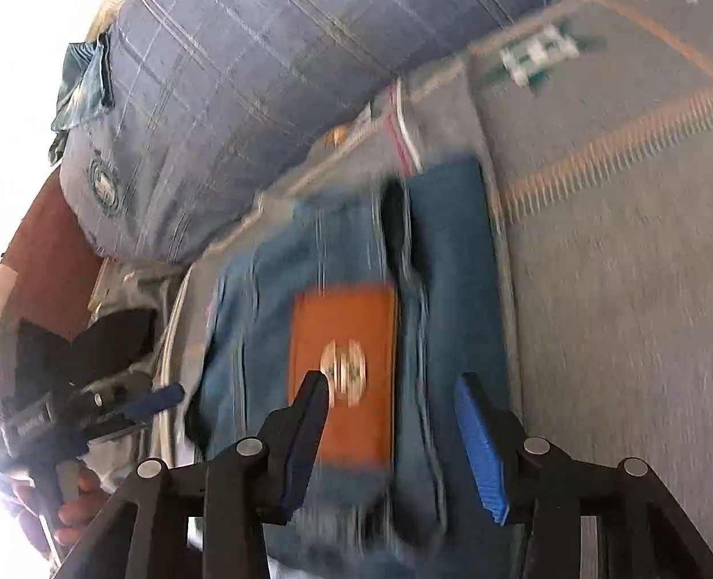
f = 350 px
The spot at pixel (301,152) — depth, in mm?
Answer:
475 mm from the camera.
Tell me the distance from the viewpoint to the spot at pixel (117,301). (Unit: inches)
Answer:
I'd say 25.5 in.
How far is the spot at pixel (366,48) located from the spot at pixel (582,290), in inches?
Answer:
Roughly 14.8 in.
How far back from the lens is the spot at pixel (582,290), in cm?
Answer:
That's 12.1 cm.
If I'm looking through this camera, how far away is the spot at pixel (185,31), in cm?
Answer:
35.9 cm or so.
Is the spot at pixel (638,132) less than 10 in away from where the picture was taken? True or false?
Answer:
true
